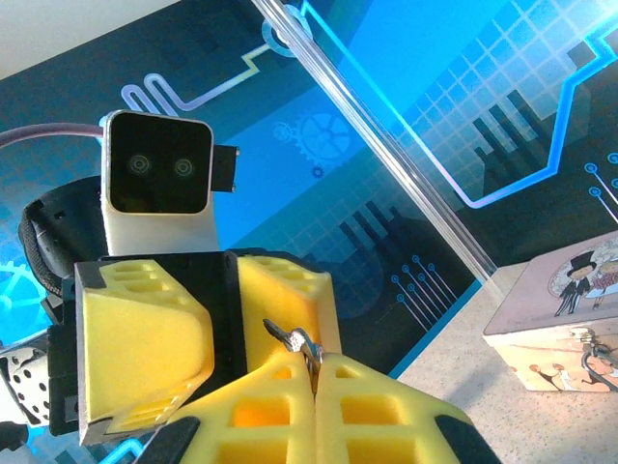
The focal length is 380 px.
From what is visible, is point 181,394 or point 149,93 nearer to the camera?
point 181,394

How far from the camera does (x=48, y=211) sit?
0.21 m

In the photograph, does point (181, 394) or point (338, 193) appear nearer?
point (181, 394)

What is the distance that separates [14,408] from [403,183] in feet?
2.70

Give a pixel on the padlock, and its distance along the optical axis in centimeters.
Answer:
[594, 356], 35.4 centimeters

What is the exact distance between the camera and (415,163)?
0.90 metres

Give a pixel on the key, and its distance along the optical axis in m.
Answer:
(303, 346), 0.093 m

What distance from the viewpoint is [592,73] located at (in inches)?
20.45

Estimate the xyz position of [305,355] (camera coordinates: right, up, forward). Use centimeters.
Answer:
(-0.1, -2.8, 9.0)

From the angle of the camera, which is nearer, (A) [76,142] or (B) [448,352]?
(B) [448,352]

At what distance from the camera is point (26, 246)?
22.8 cm

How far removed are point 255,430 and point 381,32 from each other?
2.723 ft

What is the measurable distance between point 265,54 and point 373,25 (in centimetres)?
28.2

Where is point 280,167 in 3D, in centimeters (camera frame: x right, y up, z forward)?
(-6.7, 15.3, 85.1)

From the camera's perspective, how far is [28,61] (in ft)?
2.49

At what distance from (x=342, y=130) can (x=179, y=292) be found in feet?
2.83

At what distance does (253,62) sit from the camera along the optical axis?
35.25 inches

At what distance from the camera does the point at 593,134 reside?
564mm

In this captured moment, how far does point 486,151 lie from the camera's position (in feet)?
2.40
